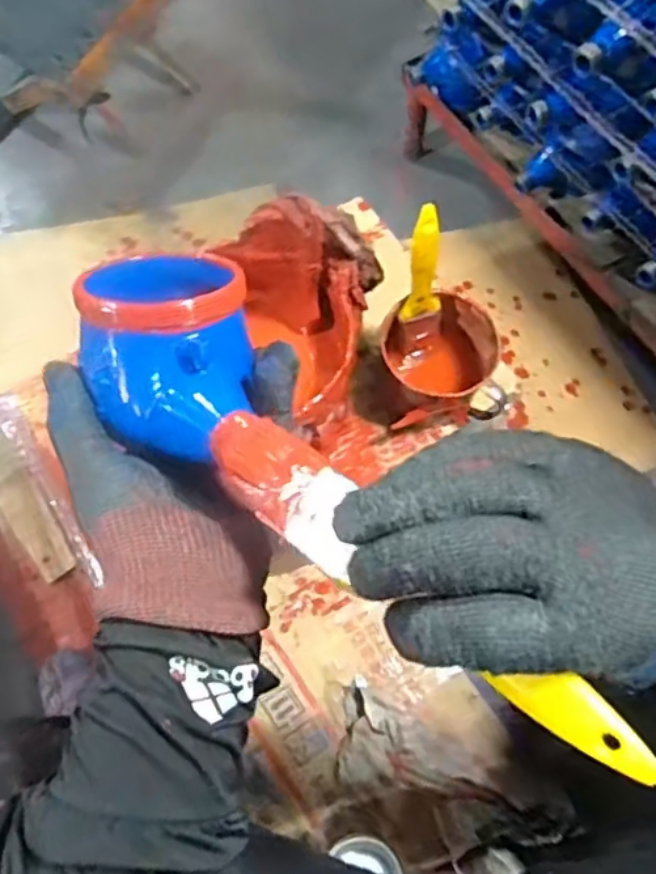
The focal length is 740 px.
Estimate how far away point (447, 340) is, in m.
0.598
